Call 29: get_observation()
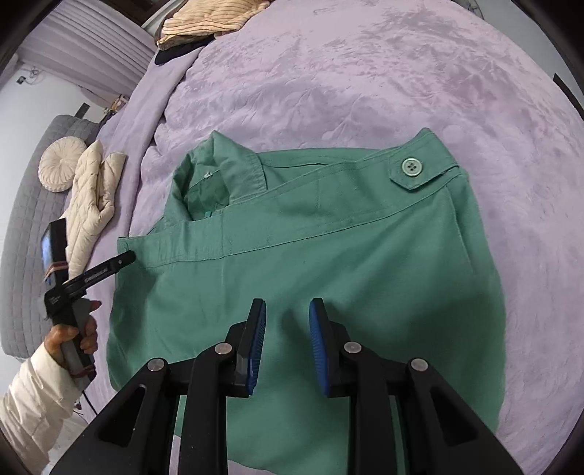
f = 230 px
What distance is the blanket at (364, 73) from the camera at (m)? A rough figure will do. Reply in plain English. Estimated at 0.19 metres.
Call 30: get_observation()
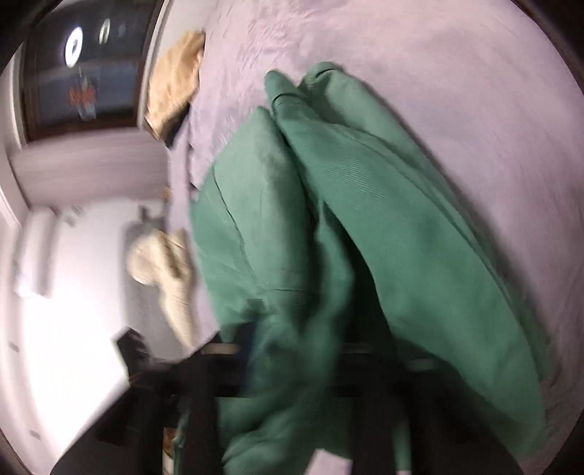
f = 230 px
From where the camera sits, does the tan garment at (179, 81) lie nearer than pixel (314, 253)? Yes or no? no
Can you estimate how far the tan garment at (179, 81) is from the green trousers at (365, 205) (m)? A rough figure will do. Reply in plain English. It comes to 0.95 metres.
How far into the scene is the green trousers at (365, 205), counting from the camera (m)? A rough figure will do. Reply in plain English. Somewhere near 0.09 metres.
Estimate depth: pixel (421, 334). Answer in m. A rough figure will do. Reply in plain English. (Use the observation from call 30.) The camera is 0.08 metres from pixel (421, 334).
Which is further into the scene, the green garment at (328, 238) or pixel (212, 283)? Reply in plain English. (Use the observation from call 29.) Farther: pixel (212, 283)
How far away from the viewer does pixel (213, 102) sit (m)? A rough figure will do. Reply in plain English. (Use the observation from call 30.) 0.41 metres.
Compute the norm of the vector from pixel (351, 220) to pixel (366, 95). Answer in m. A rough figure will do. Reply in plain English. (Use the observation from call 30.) Roughly 0.07 metres.
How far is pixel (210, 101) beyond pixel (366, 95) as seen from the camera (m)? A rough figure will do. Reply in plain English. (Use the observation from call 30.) Looks like 0.35 metres.
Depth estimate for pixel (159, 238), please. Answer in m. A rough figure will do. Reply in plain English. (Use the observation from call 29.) Looks like 0.29 metres.
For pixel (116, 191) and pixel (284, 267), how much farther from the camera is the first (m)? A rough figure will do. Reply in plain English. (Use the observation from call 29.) About 0.20 metres.
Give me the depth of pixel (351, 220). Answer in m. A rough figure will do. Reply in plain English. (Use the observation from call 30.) 0.09 metres from the camera.
